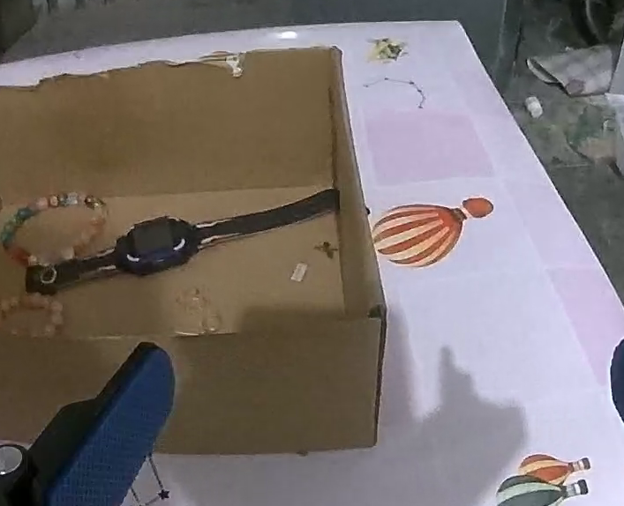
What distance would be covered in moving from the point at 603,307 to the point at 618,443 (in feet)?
0.327

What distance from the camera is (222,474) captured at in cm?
25.3

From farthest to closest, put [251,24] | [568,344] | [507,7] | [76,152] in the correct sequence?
[251,24] > [507,7] > [76,152] > [568,344]

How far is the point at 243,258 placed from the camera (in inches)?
14.31

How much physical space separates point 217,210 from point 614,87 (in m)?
1.380

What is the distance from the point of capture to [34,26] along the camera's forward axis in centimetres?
198.5

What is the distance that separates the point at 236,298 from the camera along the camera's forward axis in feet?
1.114

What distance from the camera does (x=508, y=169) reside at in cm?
41.2

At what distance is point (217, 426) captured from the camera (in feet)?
0.763

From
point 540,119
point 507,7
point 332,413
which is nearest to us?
point 332,413

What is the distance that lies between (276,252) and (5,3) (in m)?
2.245

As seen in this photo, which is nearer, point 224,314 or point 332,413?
point 332,413

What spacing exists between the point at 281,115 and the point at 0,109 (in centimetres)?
22.3

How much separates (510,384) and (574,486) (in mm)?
69

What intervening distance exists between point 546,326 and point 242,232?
21.1cm

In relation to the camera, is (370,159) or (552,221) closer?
(552,221)

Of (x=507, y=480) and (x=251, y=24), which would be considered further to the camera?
(x=251, y=24)

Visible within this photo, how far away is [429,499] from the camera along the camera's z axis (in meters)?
0.239

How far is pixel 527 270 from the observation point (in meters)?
0.338

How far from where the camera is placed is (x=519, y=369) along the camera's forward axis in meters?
0.286

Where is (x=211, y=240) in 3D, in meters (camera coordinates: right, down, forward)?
(-0.070, -0.008, 0.371)

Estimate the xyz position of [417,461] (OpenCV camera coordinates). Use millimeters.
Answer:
(49, 105, 254)

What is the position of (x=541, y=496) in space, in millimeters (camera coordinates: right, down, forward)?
(109, 125, 233)
